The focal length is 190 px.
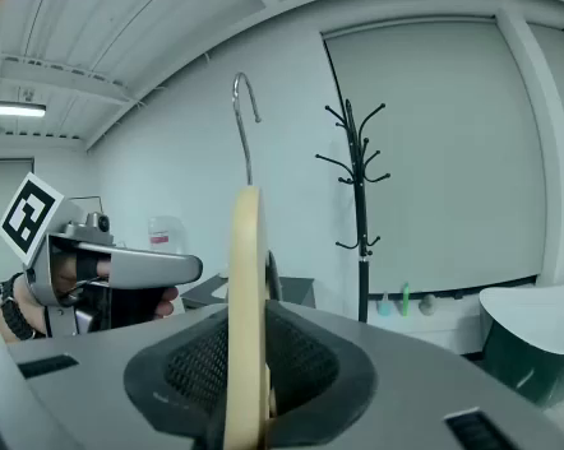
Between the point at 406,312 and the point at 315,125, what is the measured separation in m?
1.399

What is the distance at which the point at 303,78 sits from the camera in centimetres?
112.1

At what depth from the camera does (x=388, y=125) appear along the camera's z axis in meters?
1.141

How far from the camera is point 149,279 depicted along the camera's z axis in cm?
13.2

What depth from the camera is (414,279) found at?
1.248m

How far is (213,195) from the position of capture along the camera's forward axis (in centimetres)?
150.7

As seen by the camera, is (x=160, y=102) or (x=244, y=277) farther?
(x=160, y=102)

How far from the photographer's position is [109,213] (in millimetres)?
2234

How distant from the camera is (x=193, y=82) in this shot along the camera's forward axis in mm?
1392

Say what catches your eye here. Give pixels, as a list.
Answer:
- metal hook (239, 116)

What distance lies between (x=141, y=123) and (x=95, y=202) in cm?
173.7

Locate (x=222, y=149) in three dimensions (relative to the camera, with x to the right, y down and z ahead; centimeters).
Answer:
(-46.5, -60.1, 141.1)

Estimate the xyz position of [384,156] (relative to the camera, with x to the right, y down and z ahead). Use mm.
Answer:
(693, -439, 1184)

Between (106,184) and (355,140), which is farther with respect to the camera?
(106,184)

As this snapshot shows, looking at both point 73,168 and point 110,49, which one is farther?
point 73,168

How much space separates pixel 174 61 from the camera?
122.0cm

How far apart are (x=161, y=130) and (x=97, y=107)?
1.250 m

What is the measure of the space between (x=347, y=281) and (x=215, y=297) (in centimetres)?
86.9
